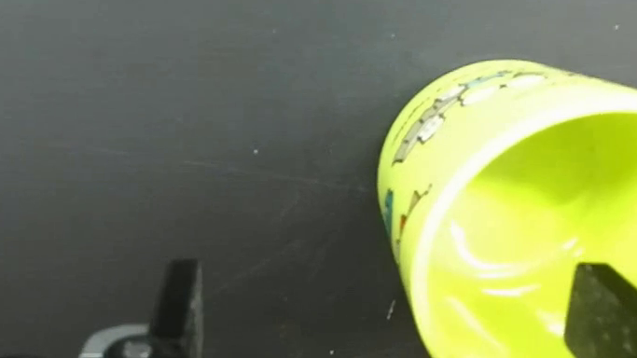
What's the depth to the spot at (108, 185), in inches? About 10.1 inches from the camera.
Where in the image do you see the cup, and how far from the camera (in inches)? (594, 192), 9.2 inches
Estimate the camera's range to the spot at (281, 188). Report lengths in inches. Close to 10.2 inches.
